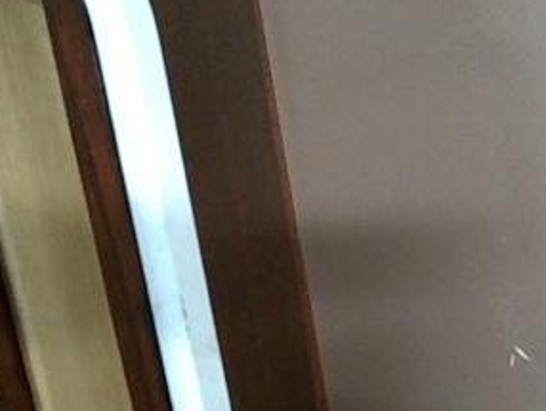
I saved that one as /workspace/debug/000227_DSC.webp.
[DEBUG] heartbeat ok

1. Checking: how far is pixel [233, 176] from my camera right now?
25.9cm
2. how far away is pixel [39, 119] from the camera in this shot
17.0cm
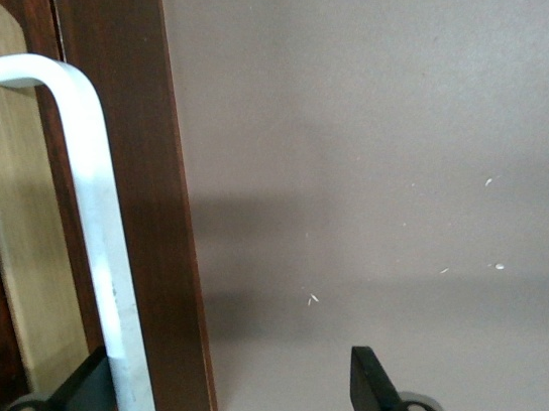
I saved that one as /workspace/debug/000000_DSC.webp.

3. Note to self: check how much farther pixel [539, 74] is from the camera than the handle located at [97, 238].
10.3cm
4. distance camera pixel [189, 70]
26.6cm
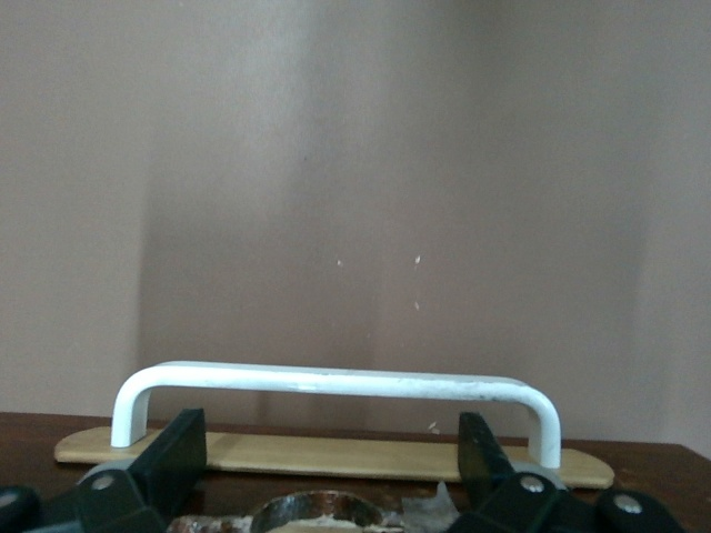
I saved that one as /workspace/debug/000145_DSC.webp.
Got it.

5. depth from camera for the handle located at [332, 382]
15.9cm
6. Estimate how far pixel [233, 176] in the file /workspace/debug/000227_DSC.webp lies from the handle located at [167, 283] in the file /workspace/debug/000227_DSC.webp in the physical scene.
10.9cm
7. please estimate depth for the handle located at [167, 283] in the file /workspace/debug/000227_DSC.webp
15.4cm
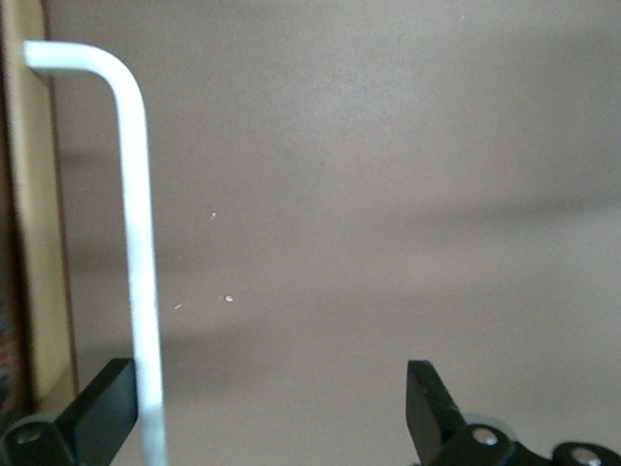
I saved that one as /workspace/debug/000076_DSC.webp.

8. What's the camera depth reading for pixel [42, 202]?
14.0cm
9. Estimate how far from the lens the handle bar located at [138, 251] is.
13.5cm
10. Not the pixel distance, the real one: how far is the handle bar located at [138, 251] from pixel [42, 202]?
3.6cm
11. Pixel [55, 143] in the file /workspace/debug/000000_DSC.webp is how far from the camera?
14.9cm
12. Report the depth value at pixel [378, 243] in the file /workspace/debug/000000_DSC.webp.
26.0cm
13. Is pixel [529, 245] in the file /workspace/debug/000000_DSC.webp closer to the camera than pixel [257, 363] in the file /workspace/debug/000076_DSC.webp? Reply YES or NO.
YES
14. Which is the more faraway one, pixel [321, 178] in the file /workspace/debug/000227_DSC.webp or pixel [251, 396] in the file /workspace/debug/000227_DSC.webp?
pixel [321, 178] in the file /workspace/debug/000227_DSC.webp
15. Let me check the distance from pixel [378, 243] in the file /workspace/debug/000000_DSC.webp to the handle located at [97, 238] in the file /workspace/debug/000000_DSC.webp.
18.6cm
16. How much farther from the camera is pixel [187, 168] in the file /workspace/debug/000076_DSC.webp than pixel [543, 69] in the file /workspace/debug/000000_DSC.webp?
5.5cm
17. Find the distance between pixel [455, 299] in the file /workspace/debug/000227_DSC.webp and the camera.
28.7cm
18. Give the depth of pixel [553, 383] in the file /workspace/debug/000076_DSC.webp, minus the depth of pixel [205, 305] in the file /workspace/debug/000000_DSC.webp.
5.6cm
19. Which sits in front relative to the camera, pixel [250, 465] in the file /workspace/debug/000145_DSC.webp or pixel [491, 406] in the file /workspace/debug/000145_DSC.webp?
pixel [250, 465] in the file /workspace/debug/000145_DSC.webp
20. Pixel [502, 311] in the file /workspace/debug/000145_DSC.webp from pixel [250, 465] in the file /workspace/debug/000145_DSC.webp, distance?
21.3cm
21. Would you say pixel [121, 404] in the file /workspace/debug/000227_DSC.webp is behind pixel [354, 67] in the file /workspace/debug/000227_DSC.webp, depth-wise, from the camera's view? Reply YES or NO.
NO
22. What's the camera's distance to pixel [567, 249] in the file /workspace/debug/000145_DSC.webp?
30.3cm
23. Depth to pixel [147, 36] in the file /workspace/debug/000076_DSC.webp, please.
26.8cm
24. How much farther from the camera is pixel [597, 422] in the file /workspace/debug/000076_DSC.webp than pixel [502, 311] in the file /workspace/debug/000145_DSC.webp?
5.5cm
